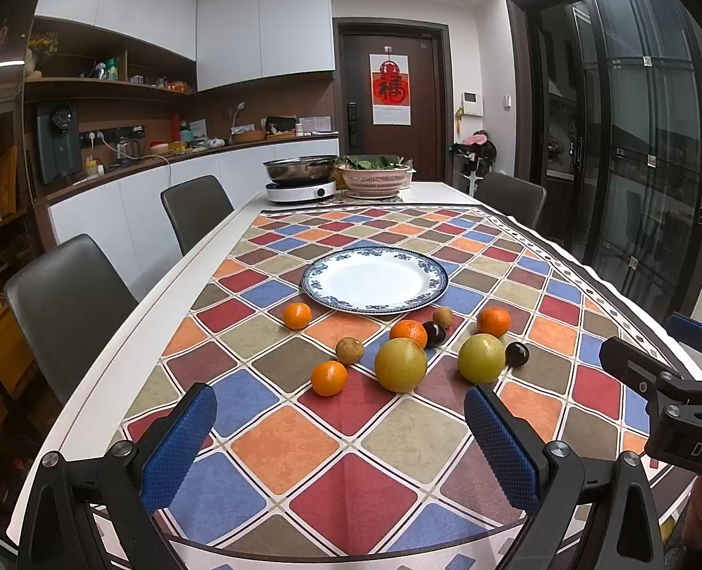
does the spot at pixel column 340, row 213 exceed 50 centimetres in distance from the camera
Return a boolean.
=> True
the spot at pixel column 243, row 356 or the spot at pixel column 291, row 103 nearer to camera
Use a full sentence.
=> Of the two, the spot at pixel column 243, row 356 and the spot at pixel column 291, row 103, the one nearest the camera is the spot at pixel column 243, row 356.
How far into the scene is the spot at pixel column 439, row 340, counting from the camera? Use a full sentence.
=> Judging by eye, the spot at pixel column 439, row 340 is 30.8 centimetres from the camera.
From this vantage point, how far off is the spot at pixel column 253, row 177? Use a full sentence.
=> The estimated depth of the spot at pixel column 253, row 177 from the camera is 201.7 centimetres.
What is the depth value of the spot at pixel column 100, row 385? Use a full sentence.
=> The z-distance from the camera to the spot at pixel column 100, row 385 is 25.6 centimetres.
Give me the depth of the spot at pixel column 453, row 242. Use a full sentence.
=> In camera coordinates, the spot at pixel column 453, row 242 has a depth of 61.3 centimetres.
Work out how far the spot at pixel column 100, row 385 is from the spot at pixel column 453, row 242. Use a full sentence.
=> From the spot at pixel column 100, row 385 to the spot at pixel column 453, row 242 it is 66.7 centimetres.
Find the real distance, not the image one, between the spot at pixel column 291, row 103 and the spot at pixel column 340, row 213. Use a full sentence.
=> Measured in 3D, the distance from the spot at pixel column 291, row 103 to the spot at pixel column 340, row 213 is 176.3 centimetres.
